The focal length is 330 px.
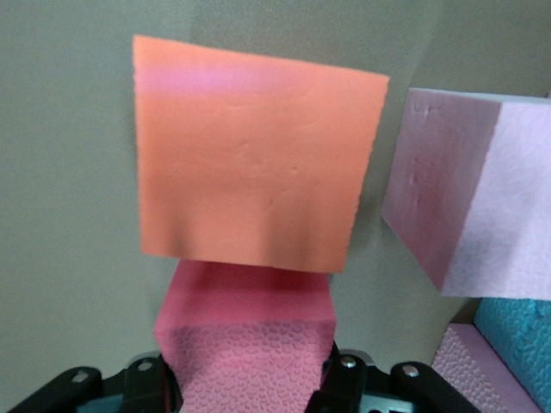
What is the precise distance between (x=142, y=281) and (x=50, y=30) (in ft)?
0.390

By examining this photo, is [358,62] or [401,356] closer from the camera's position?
[358,62]

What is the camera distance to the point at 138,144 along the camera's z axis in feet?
0.268

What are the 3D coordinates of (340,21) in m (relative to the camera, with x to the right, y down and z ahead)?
(0.025, -0.073, 0.129)

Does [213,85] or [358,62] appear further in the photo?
[358,62]

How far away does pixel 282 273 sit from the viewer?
0.424 ft

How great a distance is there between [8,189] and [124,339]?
0.326ft

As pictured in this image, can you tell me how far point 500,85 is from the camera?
14.0 centimetres

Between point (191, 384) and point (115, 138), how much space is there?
105mm

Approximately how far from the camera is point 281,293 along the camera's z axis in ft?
0.397

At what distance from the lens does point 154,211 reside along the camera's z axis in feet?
0.291

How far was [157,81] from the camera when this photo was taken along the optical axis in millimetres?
76

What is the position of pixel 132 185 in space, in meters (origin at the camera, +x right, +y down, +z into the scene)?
(-0.067, -0.010, 0.153)

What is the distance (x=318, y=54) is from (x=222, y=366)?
0.125 metres

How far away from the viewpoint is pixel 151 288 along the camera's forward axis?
0.581 feet

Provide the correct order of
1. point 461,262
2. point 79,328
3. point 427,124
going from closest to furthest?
point 461,262
point 427,124
point 79,328

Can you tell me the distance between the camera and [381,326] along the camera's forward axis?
0.192 m

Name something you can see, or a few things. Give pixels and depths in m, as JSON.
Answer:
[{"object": "red cube", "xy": [245, 345], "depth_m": 0.116}, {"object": "orange cube", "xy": [254, 155], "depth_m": 0.084}]
